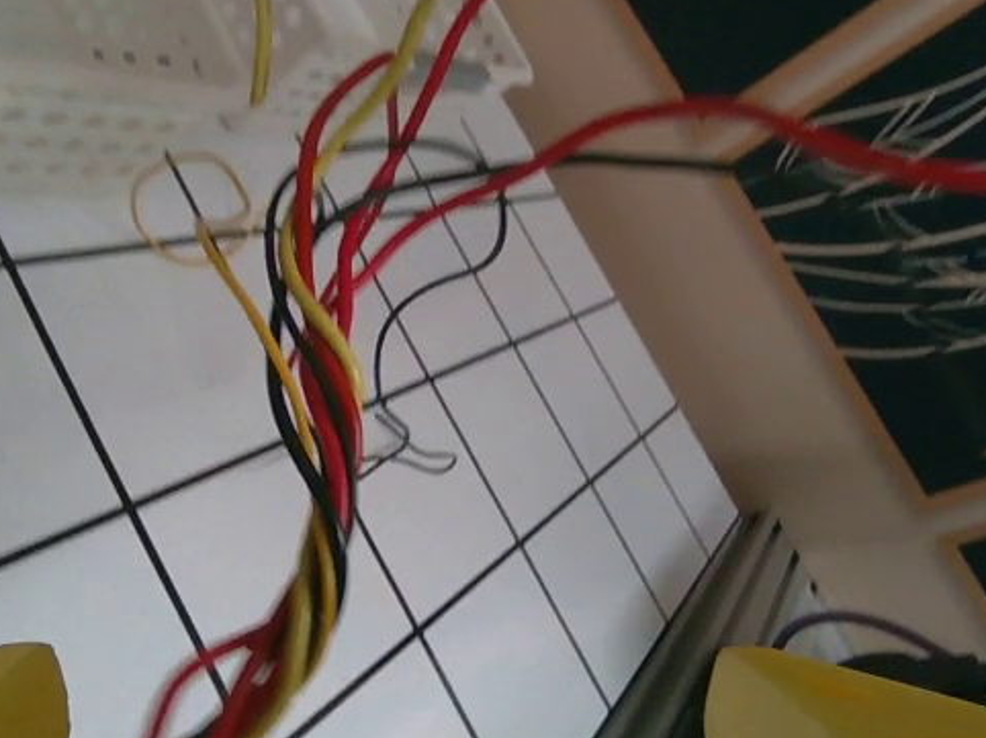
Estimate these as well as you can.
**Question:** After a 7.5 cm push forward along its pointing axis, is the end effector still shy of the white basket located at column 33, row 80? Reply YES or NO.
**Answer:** YES

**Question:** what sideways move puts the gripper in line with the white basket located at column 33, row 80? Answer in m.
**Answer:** left: 0.100 m

